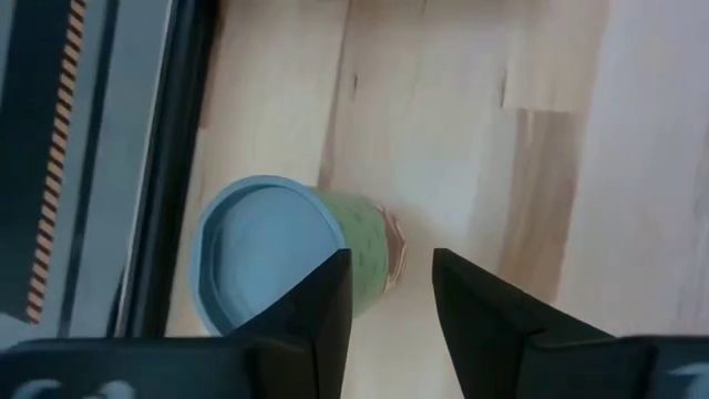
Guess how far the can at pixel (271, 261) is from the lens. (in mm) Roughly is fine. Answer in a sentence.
I'd say 129 mm.

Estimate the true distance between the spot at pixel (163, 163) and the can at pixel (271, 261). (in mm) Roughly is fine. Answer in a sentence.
It's about 146 mm.

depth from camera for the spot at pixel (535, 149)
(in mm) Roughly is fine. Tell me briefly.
Looks like 172 mm.

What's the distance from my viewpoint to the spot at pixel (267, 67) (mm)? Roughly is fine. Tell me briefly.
Somewhere near 223 mm.

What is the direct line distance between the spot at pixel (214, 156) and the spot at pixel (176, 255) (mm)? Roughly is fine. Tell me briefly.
Roughly 73 mm in a straight line.

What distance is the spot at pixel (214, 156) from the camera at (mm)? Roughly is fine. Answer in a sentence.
It's roughly 235 mm from the lens.

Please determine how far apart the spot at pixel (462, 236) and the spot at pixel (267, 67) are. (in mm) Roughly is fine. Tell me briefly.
155 mm or so.

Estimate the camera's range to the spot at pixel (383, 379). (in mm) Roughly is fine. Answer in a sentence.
Its depth is about 193 mm.

